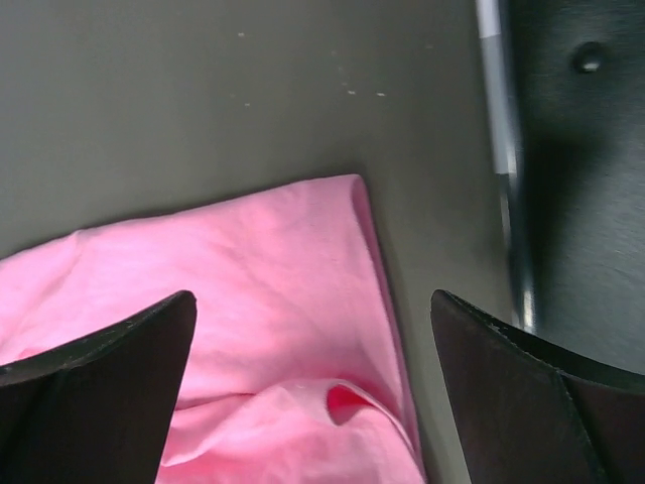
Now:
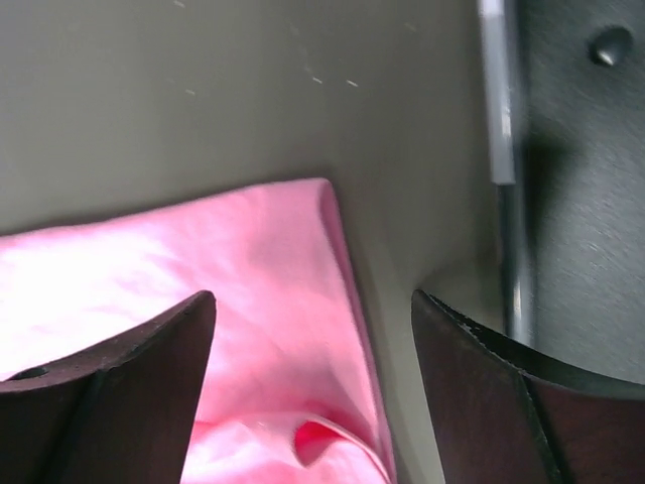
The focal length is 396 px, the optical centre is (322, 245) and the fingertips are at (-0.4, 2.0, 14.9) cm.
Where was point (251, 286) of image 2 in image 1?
[294, 269]
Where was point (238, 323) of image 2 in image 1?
[281, 303]
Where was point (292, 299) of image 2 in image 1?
[329, 281]
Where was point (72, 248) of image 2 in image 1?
[145, 237]
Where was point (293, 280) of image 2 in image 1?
[330, 263]
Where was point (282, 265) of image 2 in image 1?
[320, 250]
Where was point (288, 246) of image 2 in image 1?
[325, 233]
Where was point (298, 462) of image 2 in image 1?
[331, 420]
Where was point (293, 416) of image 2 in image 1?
[327, 381]
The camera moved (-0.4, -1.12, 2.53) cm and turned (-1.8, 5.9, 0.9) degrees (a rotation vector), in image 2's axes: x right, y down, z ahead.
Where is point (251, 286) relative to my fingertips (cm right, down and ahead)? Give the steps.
Same point in image 1: (294, 269)
Lens distortion: small
With the camera's turn undone = (294, 269) rotated by (1.8, -5.9, -0.9) degrees = (253, 258)
Disparity in y = 258 - 286 = -28 px
Pixels from centre = 258 - 245 = 13 px
Depth = (focal length × move down - pixels from centre × move ahead) / disparity = (396 × (-1.12) - 13 × 2.53) / (-28) = (-443.52 - 32.89) / (-28) = -476.41 / (-28) = 17.0 cm
Right of the camera = (x - centre x) × depth / focal length = (251 - 322) × 17.0 / 396 = -3.0 cm
Down from the camera = (y - centre y) × depth / focal length = (286 - 245) × 17.0 / 396 = 1.8 cm
Offset = (right, down, depth) - fingertips = (-3.0, 1.8, 17.0) - (-0.4, 2.0, 14.9) = (-2.6, -0.2, 2.1) cm
Would the fingertips close on that exact spot? no
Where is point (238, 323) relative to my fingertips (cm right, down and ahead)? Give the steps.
Same point in image 1: (281, 303)
Lens distortion: small
With the camera's turn undone = (281, 303) rotated by (1.8, -5.9, -0.9) degrees = (240, 292)
Disparity in y = 292 - 323 = -31 px
Pixels from centre = 292 - 245 = 47 px
Depth = (focal length × move down - pixels from centre × move ahead) / disparity = (396 × (-1.12) - 47 × 2.53) / (-31) = (-443.52 - 118.91) / (-31) = -562.43 / (-31) = 18.1 cm
Right of the camera = (x - centre x) × depth / focal length = (238 - 322) × 18.1 / 396 = -3.8 cm
Down from the camera = (y - centre y) × depth / focal length = (323 - 245) × 18.1 / 396 = 3.6 cm
Offset = (right, down, depth) - fingertips = (-3.8, 3.6, 18.1) - (-0.4, 2.0, 14.9) = (-3.4, 1.6, 3.2) cm
Would the fingertips close on that exact spot? no
